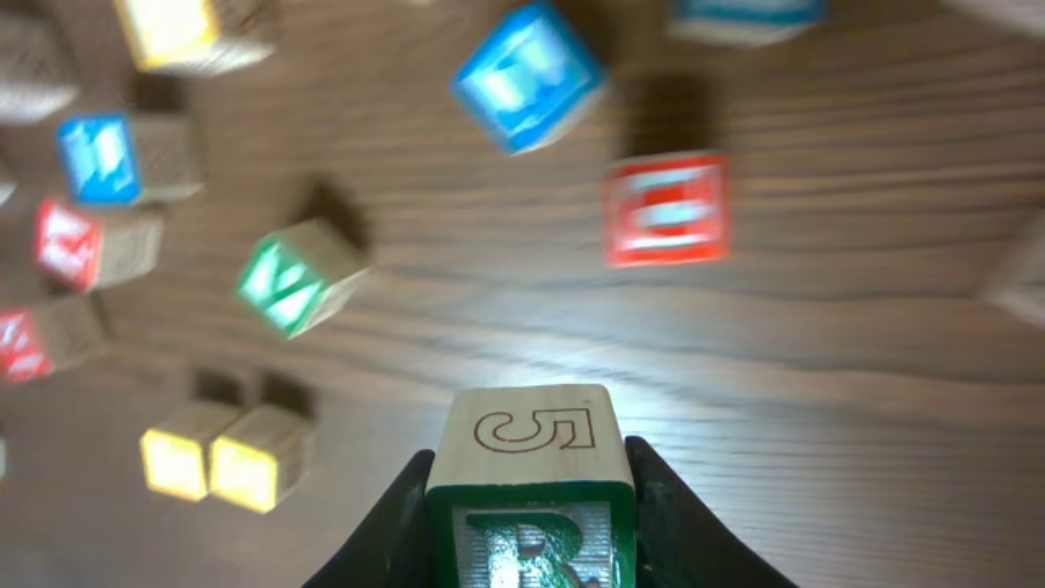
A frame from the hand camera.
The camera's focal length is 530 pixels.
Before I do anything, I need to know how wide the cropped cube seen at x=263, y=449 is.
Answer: roughly 4.2 cm
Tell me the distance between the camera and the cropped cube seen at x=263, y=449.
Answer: roughly 22.5 cm
